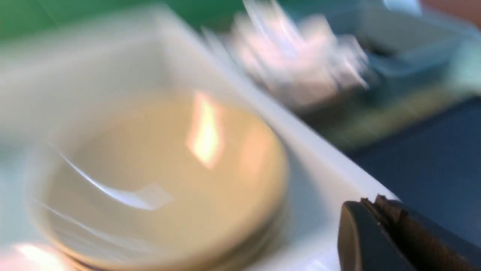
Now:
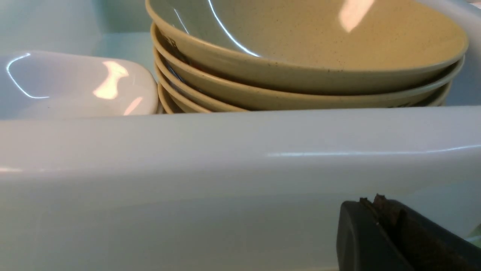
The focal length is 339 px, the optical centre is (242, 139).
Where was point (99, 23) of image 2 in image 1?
out of view
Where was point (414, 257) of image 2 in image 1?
on the gripper
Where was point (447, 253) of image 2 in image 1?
on the gripper
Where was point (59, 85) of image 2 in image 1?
out of view
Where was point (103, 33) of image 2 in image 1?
out of view
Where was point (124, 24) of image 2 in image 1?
[13, 151]
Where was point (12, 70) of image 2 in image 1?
out of view
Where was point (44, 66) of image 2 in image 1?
out of view
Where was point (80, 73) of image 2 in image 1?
out of view
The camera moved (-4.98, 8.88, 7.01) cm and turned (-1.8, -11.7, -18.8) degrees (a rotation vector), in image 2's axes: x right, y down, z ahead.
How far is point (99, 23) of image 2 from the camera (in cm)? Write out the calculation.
In image 1: out of view, so can't triangulate
Estimated depth: about 55.9 cm
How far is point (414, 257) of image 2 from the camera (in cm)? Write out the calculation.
In image 1: it moves with the camera, so can't triangulate
Estimated depth: about 8.7 cm
